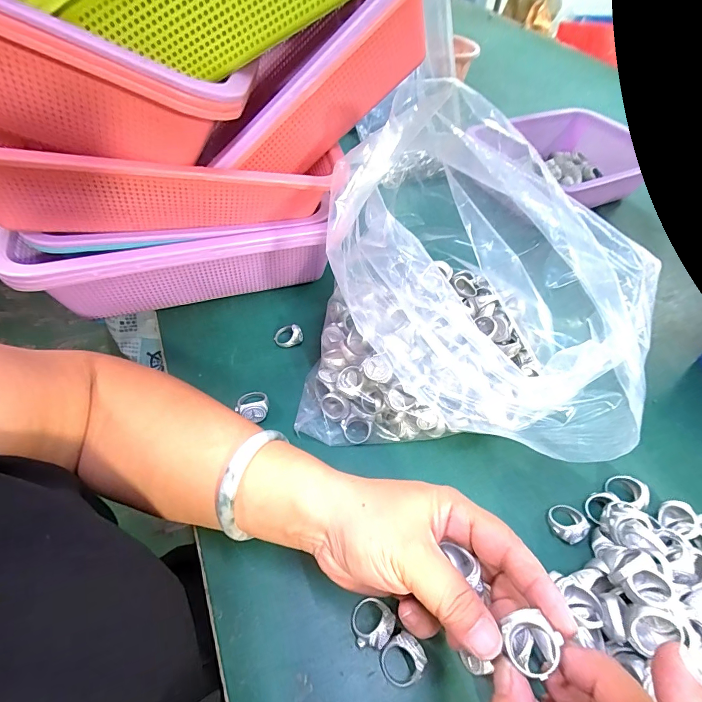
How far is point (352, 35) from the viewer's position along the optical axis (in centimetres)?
27.7

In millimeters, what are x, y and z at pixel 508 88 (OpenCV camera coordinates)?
(384, -641, 946)

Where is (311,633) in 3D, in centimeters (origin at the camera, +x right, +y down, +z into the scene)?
(-2.4, 17.5, 23.9)

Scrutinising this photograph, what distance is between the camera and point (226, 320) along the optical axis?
1.279 feet

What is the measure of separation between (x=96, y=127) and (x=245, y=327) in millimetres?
191

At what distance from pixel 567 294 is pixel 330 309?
0.195 meters

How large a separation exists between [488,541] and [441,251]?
27.0cm

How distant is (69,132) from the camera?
244 mm

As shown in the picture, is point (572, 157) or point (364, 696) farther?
point (572, 157)

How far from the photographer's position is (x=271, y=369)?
0.360 meters

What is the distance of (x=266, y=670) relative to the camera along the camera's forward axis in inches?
8.91

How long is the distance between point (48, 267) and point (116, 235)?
5.4cm

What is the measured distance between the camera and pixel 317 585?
0.256 meters

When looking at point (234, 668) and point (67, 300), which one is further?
point (67, 300)

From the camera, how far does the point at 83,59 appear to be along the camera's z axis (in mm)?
202

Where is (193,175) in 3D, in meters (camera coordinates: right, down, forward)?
(-0.114, -0.127, 0.281)

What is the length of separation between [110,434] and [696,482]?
44.8 cm

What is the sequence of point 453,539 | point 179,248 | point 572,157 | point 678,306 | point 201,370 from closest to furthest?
1. point 453,539
2. point 179,248
3. point 201,370
4. point 678,306
5. point 572,157

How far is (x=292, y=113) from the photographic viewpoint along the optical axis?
298mm

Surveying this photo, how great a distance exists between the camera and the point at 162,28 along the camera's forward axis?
0.570 feet

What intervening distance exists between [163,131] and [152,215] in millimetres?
76

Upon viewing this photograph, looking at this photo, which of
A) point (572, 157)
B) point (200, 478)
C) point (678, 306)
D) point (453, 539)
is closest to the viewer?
point (453, 539)
